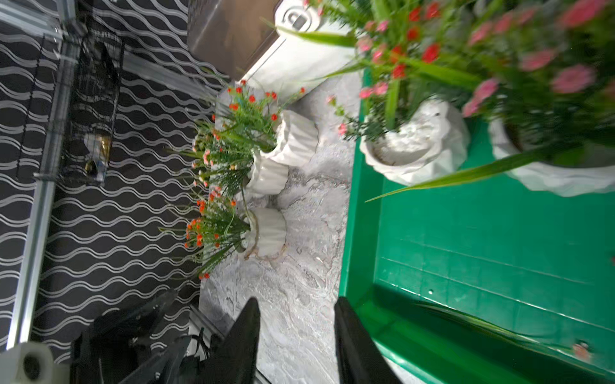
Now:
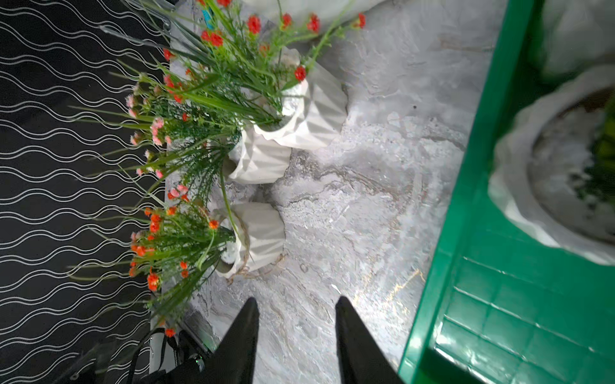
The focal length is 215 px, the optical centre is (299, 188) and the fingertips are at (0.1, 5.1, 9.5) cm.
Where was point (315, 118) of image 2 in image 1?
[293, 142]
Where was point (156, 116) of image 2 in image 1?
[206, 149]
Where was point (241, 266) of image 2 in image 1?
[254, 245]
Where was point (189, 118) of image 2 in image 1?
[223, 150]
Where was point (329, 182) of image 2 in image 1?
[311, 185]
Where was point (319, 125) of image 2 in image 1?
[296, 146]
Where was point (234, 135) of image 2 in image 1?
[250, 160]
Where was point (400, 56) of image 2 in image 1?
[342, 103]
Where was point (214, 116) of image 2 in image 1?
[236, 147]
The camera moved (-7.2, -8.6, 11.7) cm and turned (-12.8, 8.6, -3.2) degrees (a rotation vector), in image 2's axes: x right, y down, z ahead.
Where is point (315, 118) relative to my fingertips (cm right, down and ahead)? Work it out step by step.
Match in image 1: (293, 142)
Lens distortion: small
Without the rotation = (293, 142) rotated by (12.8, -8.6, 3.2) degrees = (263, 86)
Shift in x = 263 − 315 = -52 px
Pixels from centre = 263 − 299 = -36 px
Depth = (focal length × move right − pixels from centre × move ahead) ÷ shift = (215 × (-7.2) − (-36) × 11.7) ÷ (-52) = (-1548 − (-421.2)) ÷ (-52) = -1126.8 ÷ (-52) = 21.7 cm
Right of the camera ≈ 1.7 cm
Down from the camera ≈ -6.6 cm
Offset = (right, down, depth) − fingertips = (1.7, -6.6, 21.7) − (0.1, 5.1, 9.5) = (1.6, -11.7, 12.2) cm
Would the fingertips close on that exact spot? no
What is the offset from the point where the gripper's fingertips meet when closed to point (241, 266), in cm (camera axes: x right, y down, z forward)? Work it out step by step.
Match in image 1: (254, 245)
Lens distortion: small
Without the rotation = (254, 245) rotated by (12.8, -8.6, 3.2) degrees = (219, 194)
Shift in y = 194 − 266 = -72 px
Pixels from centre = 194 − 188 = 6 px
Depth = (focal length × move down − pixels from centre × move ahead) ÷ shift = (215 × (-8.6) − 6 × 11.7) ÷ (-72) = (-1849 − 70.2) ÷ (-72) = -1919.2 ÷ (-72) = 26.7 cm
Right of the camera ≈ -7.1 cm
Down from the camera ≈ 9.0 cm
Offset = (right, down, depth) − fingertips = (-7.1, 9.0, 26.7) − (0.1, 5.1, 9.5) = (-7.2, 3.9, 17.2) cm
Would the fingertips close on that exact spot? no
